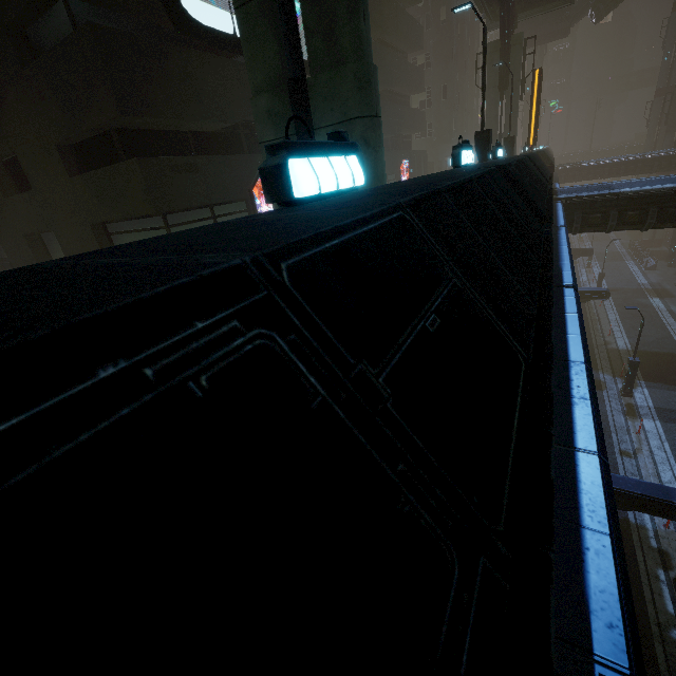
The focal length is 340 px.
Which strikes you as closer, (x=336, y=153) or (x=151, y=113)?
(x=336, y=153)

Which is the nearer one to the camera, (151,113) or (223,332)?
(223,332)

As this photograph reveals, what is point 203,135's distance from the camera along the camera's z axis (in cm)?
1281

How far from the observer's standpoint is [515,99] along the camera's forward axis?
77.5 feet

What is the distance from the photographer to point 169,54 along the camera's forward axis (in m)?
10.1

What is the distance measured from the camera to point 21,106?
36.3 ft

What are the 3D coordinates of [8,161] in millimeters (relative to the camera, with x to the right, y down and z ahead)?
(-13765, -7402, 14141)

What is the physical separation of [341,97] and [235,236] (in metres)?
4.82

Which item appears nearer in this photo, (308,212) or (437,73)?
(308,212)

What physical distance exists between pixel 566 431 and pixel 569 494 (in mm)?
716

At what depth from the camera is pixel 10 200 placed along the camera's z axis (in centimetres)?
1427

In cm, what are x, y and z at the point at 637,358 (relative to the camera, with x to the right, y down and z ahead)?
(1730, 119, 1953)

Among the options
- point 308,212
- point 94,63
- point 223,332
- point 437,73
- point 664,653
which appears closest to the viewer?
point 223,332

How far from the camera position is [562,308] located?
17.2ft

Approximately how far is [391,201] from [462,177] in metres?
1.43

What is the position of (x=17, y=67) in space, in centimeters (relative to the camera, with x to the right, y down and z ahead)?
(-978, -827, 1031)

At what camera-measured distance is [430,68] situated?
34.0m

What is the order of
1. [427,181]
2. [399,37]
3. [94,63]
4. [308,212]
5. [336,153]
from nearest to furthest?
[308,212] < [336,153] < [427,181] < [94,63] < [399,37]

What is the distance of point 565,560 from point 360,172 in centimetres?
329

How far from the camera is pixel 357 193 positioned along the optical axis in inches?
112

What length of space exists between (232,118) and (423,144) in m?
31.2

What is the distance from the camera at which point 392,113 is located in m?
24.2

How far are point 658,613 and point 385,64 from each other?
30.4 meters
